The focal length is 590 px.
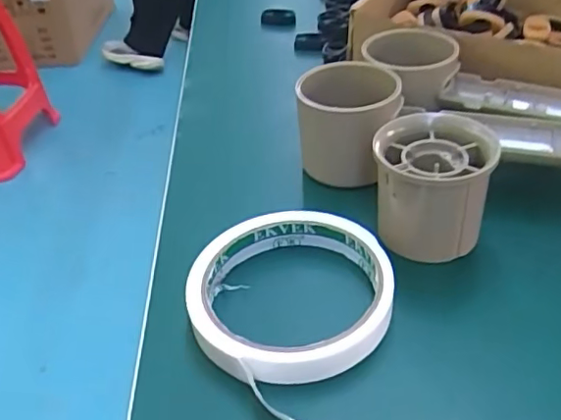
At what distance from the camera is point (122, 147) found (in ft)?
5.580

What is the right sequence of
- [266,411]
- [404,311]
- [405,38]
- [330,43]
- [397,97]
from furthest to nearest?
[330,43]
[405,38]
[397,97]
[404,311]
[266,411]

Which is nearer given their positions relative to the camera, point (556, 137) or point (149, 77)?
point (556, 137)

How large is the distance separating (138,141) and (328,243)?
1477mm

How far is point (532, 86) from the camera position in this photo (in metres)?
0.349

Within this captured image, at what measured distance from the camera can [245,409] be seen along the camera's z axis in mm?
233

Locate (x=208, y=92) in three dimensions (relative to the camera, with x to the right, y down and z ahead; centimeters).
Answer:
(-5.6, -9.1, 45.6)

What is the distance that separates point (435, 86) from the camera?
34.7 centimetres

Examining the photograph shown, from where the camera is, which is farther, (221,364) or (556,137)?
(556,137)

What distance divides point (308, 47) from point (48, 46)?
1.600m

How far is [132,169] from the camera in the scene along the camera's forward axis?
1.620 meters

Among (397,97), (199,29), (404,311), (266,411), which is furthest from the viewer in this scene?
(199,29)

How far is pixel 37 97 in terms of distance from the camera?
1.622 meters

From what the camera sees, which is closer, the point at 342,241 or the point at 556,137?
the point at 342,241

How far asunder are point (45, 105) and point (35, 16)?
345 millimetres

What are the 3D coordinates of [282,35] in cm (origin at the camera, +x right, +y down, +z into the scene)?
(0.2, -15.1, 51.1)

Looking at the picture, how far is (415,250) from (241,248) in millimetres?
87

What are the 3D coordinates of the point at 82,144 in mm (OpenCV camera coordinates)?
(-562, -185, 1678)

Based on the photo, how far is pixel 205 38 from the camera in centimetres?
56.2

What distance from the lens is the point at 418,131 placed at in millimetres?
297

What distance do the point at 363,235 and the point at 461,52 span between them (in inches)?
5.89

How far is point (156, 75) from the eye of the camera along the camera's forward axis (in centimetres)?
186.9
